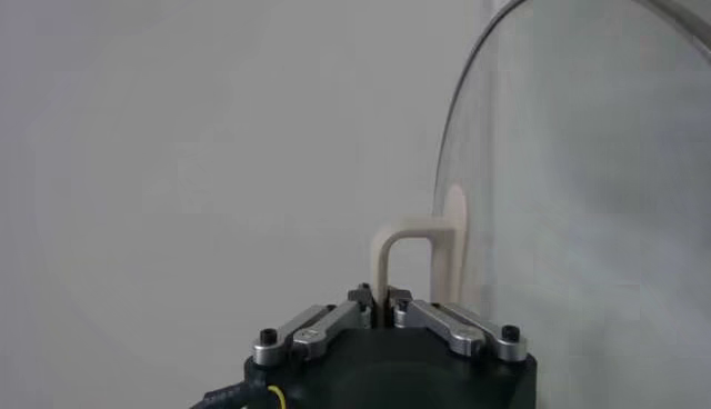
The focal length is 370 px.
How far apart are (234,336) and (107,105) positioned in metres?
0.32

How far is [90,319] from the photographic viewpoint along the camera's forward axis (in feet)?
1.54

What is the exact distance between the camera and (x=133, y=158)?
1.399 ft

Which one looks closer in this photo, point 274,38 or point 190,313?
point 274,38

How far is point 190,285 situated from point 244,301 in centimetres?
7.2

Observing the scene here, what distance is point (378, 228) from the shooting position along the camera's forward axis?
1.519ft

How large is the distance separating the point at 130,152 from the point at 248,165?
5.39 inches

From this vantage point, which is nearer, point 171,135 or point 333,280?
point 171,135

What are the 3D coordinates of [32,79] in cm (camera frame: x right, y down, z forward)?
(-36.1, -14.2, 40.1)

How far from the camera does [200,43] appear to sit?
15.83 inches

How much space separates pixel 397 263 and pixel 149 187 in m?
0.32

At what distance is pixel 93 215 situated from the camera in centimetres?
43.9

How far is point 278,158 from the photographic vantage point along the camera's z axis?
17.17 inches

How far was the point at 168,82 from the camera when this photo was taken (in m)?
0.41

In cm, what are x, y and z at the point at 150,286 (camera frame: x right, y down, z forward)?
(-26.7, 10.0, 46.4)

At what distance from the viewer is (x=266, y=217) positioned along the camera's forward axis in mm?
452

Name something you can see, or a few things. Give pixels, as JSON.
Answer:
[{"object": "glass", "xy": [578, 199]}]
